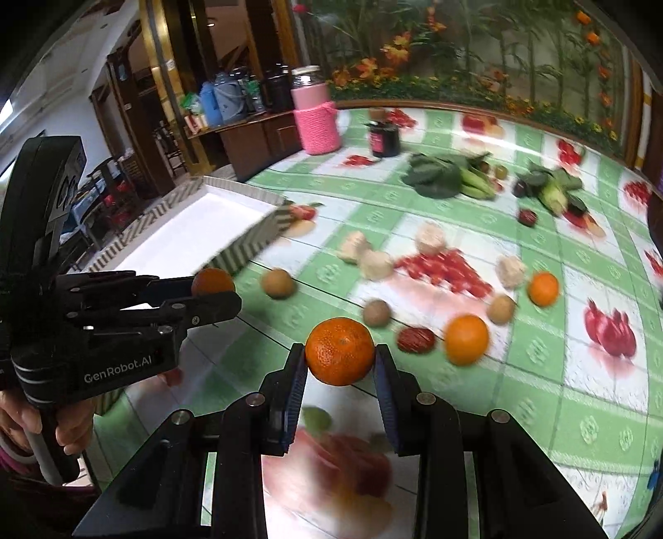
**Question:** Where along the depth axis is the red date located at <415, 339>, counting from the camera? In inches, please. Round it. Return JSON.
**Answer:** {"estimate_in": 6}

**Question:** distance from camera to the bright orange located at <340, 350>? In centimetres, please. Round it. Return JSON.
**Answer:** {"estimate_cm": 10}

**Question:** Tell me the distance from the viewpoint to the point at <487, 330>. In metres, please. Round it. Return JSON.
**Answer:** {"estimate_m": 0.14}

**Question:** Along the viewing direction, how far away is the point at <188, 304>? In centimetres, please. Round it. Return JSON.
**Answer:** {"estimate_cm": 12}

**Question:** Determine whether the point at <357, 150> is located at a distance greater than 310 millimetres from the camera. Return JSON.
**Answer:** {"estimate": true}

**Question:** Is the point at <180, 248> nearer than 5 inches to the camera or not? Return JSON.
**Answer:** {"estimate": false}

